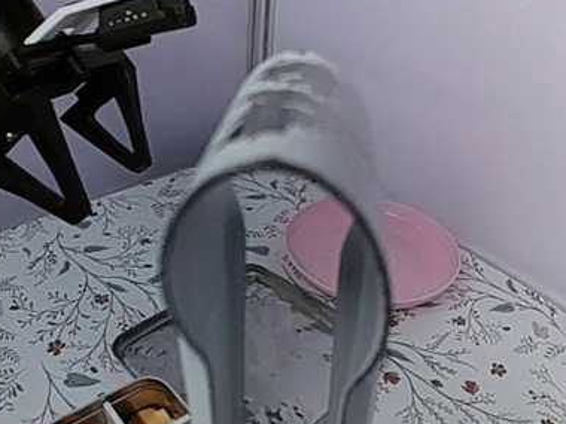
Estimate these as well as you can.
Operator: How much deeper does pixel (398, 323) sit in the image than pixel (93, 60)?
Robot: about 17.9 cm
Operator: How much deeper does pixel (392, 168) sit in the image than pixel (2, 293)?
Robot: about 20.5 cm
Operator: How far back from the lens is pixel (474, 335)?
Robot: about 47.3 cm
Operator: How far from the camera would you say pixel (556, 113) is?
Robot: about 48.3 cm
Operator: I want to know how far pixel (493, 97) is from the camera.
Robot: about 53.6 cm
Operator: dist pixel (493, 97) to pixel (398, 323)?
Robot: about 27.7 cm
